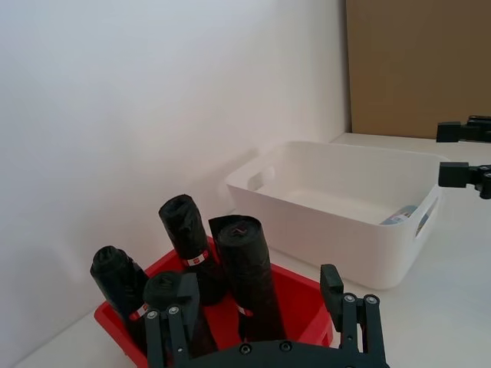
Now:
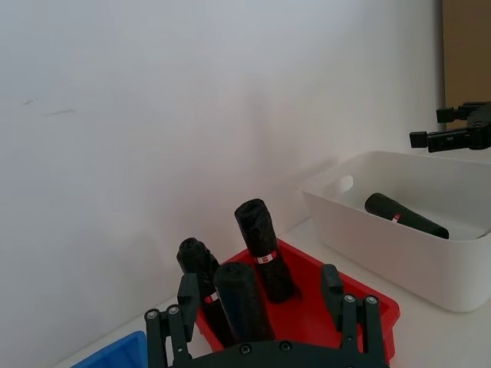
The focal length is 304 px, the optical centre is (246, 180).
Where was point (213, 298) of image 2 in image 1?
[140, 314]
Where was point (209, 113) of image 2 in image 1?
[120, 99]
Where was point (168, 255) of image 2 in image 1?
[77, 270]
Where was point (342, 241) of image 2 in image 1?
[271, 233]
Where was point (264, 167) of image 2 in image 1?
[185, 160]
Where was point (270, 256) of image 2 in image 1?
[201, 256]
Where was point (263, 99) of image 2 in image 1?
[181, 85]
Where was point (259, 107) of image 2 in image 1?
[177, 94]
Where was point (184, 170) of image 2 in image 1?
[91, 166]
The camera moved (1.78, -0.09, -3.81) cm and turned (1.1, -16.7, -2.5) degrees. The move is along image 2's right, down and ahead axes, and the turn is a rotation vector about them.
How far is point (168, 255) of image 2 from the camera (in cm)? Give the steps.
Same point in image 1: (77, 270)
Lens distortion: small
Corrected for the turn = (77, 270) rotated by (-1.1, 16.7, 2.5) degrees = (175, 261)
Parallax in x = 175 − 168 = 7 px, too small to triangulate
Depth by eye ≈ 52.4 cm
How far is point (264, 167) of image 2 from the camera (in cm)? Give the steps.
Same point in image 1: (185, 160)
Lens distortion: small
Corrected for the turn = (185, 160) rotated by (-1.1, 16.7, 2.5) degrees = (275, 165)
Parallax in x = 275 − 264 = 11 px
Pixels from centre = 275 − 246 = 29 px
Depth = (focal length × move right − pixels from centre × move ahead) ÷ parallax = (304 × 1.78 − 29 × (-3.81)) ÷ 11 = (541.12 − (-110.49)) ÷ 11 = 651.61 ÷ 11 = 59.2 cm
